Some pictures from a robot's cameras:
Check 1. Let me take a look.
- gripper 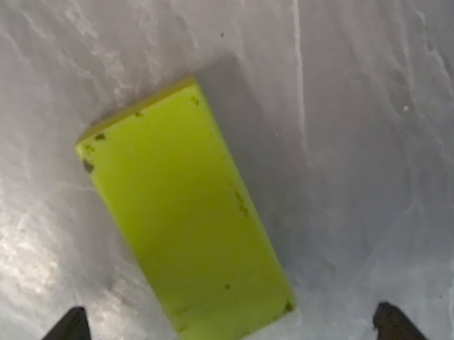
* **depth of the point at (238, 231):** 0.100 m.
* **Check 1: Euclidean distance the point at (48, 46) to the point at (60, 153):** 0.025 m.
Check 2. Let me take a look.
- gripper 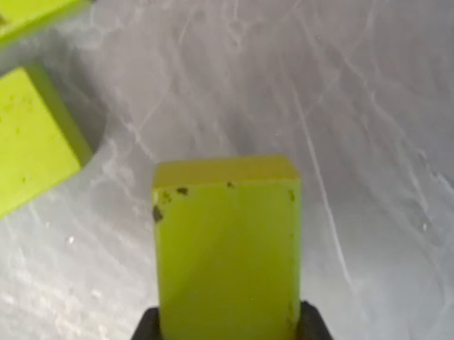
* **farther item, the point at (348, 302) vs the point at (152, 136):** The point at (348, 302).
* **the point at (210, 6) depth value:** 0.116 m.
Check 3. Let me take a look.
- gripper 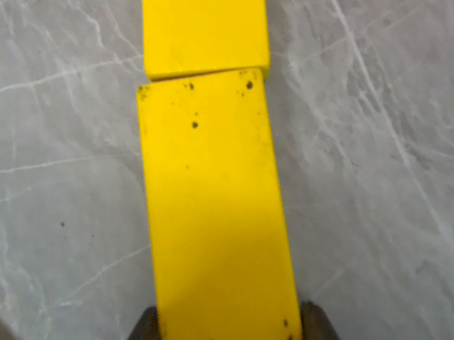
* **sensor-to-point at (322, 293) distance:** 0.107 m.
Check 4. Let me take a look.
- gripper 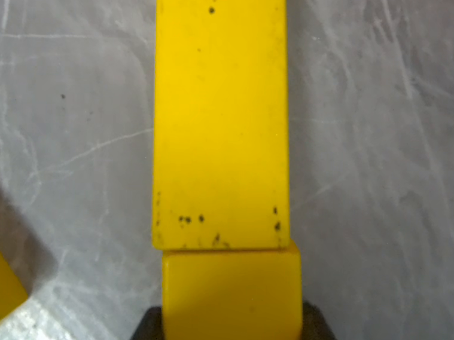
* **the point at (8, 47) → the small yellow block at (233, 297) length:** 0.083 m.
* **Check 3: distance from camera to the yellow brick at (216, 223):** 0.093 m.
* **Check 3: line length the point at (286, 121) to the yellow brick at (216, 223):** 0.033 m.
